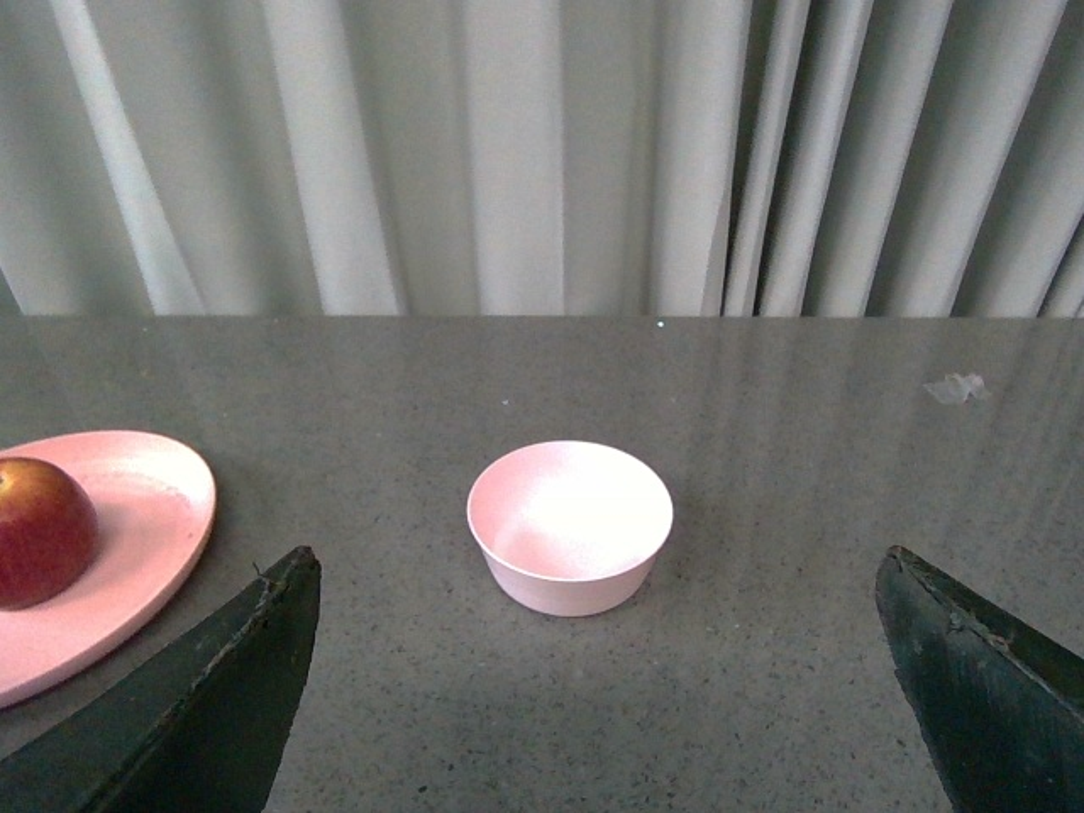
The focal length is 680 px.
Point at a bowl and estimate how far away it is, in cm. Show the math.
Location: (571, 527)
Opposite edges: (476, 479), (651, 567)
Apparent size = √((651 − 476)² + (567 − 479)²) = 196 px
Physical size ≈ 12.2 cm
Distance = focal length × physical size ÷ apparent size = 680 × 12.2 ÷ 196 = 42.3 cm
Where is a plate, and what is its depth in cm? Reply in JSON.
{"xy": [138, 527], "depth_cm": 43.9}
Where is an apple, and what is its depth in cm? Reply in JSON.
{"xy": [38, 530], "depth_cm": 37.1}
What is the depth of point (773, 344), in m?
0.669
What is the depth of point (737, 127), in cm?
60.1
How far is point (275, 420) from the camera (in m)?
0.553
